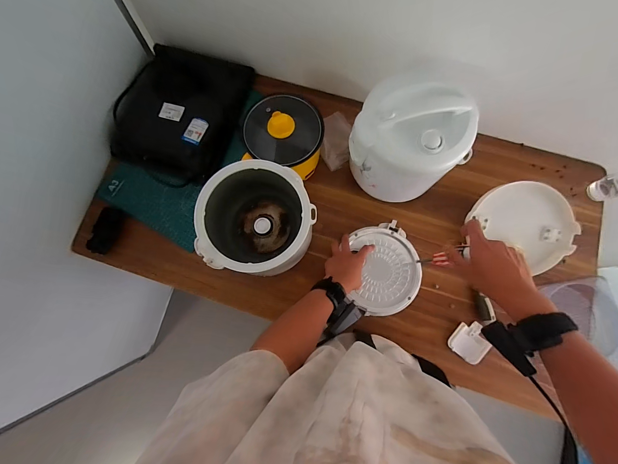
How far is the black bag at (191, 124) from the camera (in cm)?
68.7
